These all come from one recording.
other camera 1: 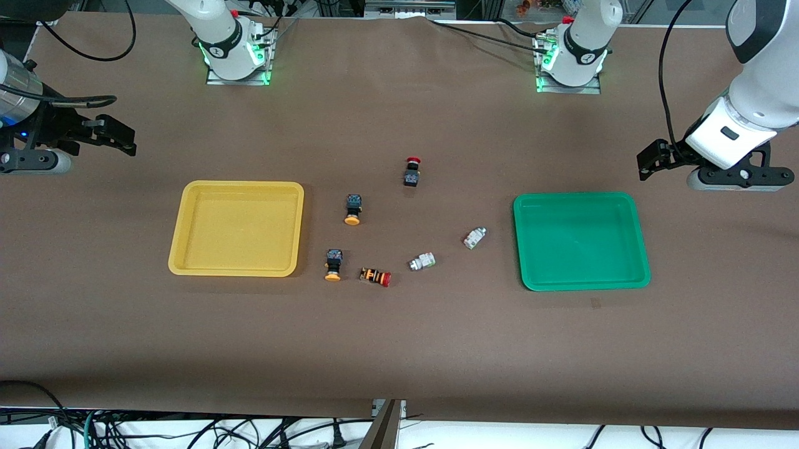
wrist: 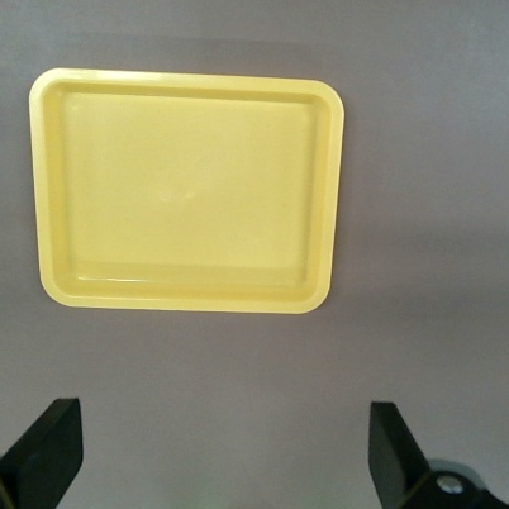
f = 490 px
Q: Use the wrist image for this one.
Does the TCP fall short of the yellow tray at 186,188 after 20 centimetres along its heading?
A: Yes.
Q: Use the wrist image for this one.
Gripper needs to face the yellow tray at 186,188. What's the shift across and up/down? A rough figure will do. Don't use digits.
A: Seven centimetres left, seven centimetres up.
